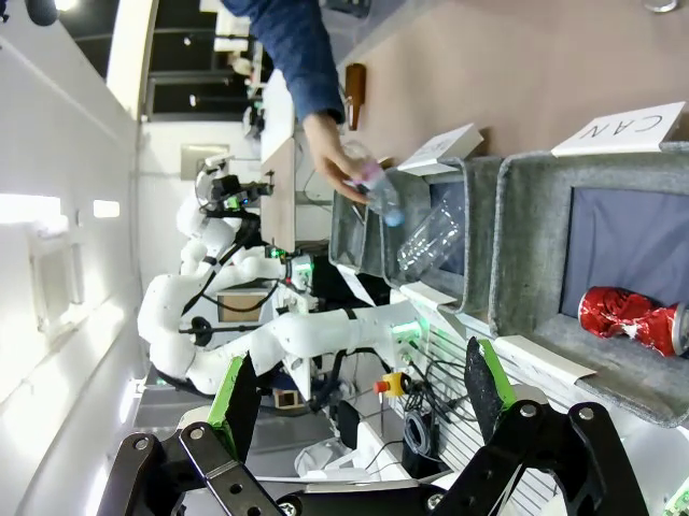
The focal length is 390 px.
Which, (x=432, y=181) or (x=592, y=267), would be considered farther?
(x=432, y=181)

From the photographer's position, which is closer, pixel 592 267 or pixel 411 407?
pixel 592 267

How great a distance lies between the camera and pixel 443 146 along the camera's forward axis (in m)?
0.585

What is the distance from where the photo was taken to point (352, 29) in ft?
9.323

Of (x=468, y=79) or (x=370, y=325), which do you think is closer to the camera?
(x=468, y=79)

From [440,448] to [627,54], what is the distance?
1005mm

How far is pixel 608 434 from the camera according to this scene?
0.263ft

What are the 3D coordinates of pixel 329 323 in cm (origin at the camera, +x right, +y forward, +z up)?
(-3.8, 100.3, -14.8)

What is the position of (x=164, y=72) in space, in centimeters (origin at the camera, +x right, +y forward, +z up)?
(-263.2, 482.7, 281.8)

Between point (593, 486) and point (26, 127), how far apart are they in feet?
9.966

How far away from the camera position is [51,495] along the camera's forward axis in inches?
68.30

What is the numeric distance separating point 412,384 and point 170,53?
18.817 ft

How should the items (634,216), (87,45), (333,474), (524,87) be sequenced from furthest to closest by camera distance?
(87,45) → (333,474) → (524,87) → (634,216)

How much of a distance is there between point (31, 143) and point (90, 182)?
1.354 m

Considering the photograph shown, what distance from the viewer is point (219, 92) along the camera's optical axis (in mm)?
5156

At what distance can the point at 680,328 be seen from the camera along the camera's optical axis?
25.9cm

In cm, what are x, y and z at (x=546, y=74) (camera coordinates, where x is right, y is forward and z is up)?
(27.5, 44.2, 26.1)

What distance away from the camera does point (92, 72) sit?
9.847ft

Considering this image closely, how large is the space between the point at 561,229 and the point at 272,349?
2.453 feet

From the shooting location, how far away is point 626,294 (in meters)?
0.334

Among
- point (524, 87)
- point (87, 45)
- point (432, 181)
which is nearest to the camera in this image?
point (524, 87)

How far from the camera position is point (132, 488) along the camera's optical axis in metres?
0.078

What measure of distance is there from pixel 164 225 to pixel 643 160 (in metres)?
5.984
